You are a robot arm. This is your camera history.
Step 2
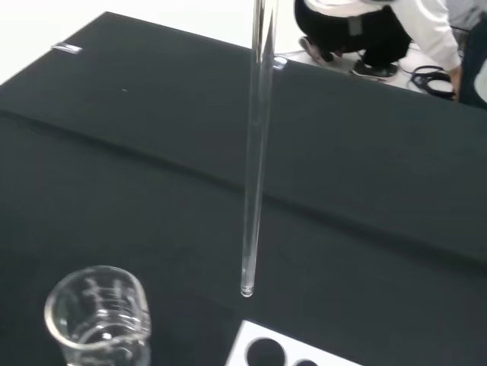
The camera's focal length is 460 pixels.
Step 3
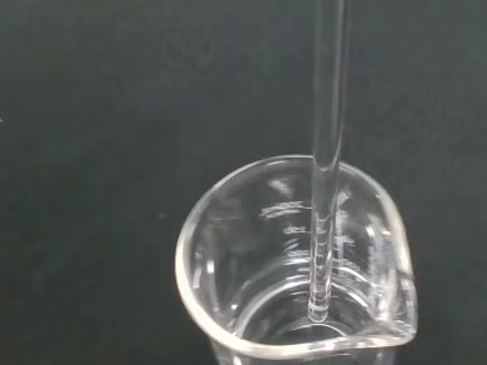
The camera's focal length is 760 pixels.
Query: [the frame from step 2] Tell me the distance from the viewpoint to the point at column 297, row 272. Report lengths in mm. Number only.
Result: 500
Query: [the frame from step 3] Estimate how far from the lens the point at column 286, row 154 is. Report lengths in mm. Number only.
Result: 366
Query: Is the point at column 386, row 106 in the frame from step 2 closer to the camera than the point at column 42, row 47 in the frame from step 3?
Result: no
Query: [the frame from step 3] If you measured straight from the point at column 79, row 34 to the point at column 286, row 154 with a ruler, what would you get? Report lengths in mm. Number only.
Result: 145
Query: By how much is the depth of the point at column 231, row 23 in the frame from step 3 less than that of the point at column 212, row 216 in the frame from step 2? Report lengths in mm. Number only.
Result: 123
